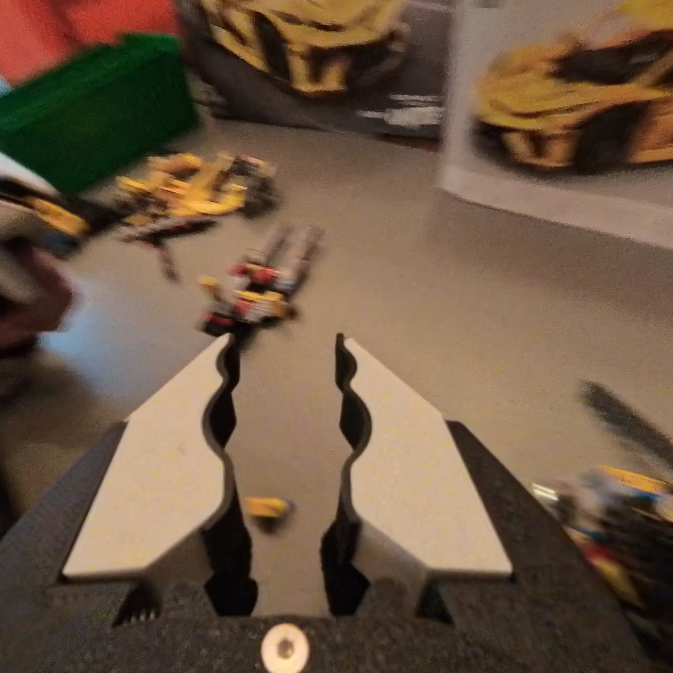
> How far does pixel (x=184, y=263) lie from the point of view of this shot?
39.1 cm
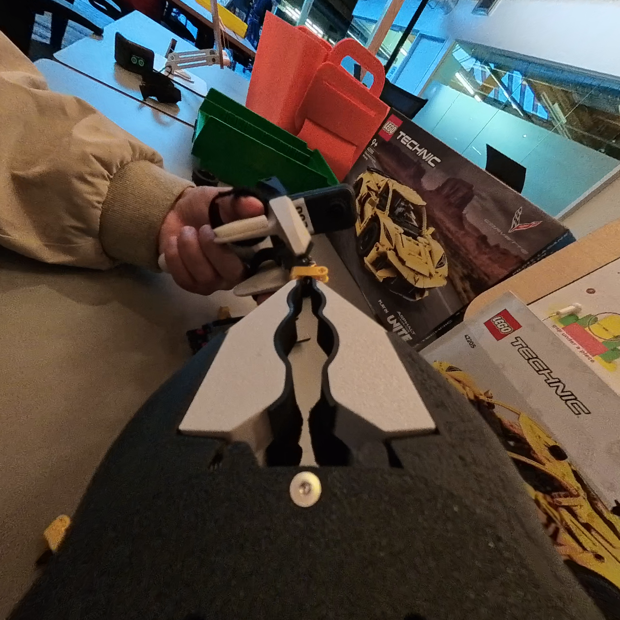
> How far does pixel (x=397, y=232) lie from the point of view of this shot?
46.1 cm
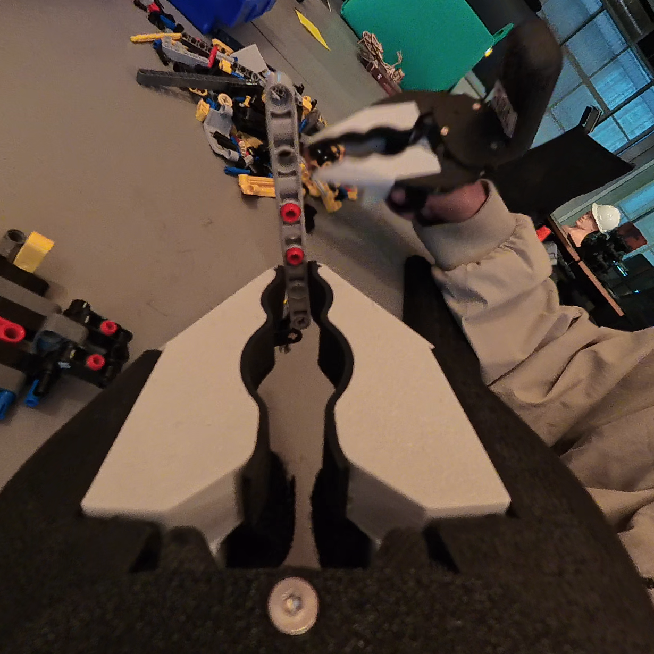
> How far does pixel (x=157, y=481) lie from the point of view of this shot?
6.7 cm
